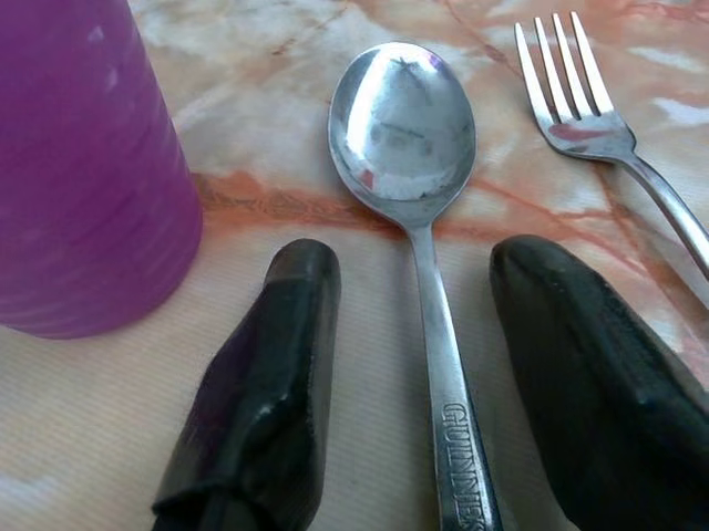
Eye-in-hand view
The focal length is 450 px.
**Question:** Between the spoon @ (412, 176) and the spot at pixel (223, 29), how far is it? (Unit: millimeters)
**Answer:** It comes to 113 millimeters.

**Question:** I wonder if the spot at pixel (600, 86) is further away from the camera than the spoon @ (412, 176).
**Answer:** yes

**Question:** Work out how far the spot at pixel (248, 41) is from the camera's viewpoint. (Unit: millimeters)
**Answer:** Close to 170 millimeters.

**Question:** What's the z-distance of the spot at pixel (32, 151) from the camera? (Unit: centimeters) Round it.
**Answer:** Roughly 6 centimeters from the viewpoint.

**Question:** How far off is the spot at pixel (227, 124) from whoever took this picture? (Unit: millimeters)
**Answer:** It's about 143 millimeters away.

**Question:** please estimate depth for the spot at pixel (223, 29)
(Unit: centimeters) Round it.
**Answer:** Maybe 18 centimeters.

